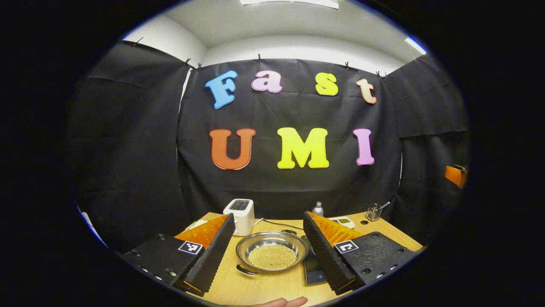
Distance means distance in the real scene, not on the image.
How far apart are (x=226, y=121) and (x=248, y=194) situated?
22.38 inches

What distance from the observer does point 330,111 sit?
0.88m

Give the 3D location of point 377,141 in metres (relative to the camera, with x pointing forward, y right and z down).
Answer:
(0.798, 0.799, -0.124)

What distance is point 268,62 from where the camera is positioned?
0.88 meters

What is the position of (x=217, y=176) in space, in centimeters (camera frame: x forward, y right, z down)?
(84.2, -36.0, 15.7)

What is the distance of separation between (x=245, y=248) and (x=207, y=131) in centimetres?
82.5

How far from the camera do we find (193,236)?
0.08m

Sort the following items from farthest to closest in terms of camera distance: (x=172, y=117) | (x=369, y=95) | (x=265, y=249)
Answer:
(x=369, y=95) → (x=172, y=117) → (x=265, y=249)

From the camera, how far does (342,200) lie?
819mm

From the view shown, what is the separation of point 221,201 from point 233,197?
10.0 cm

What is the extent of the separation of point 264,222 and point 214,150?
0.60m

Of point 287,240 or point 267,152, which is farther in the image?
point 267,152

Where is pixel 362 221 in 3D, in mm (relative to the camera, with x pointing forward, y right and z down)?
(547, 508, 418)

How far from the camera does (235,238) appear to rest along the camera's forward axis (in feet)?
1.68

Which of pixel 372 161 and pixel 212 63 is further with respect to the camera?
pixel 212 63

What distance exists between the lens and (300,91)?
878mm

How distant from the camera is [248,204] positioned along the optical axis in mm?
645

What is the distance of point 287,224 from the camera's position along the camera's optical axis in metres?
0.66

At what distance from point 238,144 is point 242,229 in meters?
0.58

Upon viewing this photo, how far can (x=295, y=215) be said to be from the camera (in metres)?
0.83

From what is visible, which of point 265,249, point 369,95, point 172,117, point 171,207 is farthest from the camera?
point 369,95

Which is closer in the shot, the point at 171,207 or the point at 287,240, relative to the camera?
the point at 287,240

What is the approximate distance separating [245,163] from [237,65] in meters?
0.92
